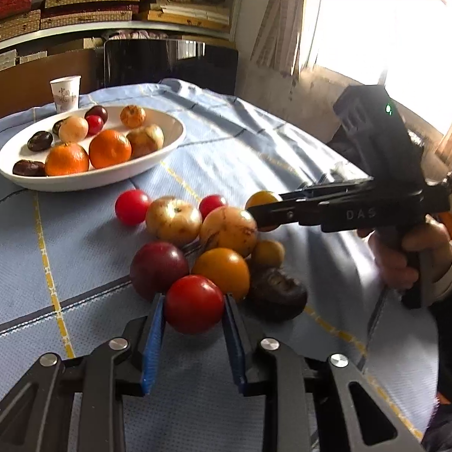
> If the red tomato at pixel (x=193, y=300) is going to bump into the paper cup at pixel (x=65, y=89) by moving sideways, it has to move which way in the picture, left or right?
Left
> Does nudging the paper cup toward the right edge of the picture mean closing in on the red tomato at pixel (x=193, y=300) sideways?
Yes
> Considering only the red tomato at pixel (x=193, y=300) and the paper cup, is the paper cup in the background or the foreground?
The background
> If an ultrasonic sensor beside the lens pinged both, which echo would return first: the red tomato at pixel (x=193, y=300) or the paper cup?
The red tomato
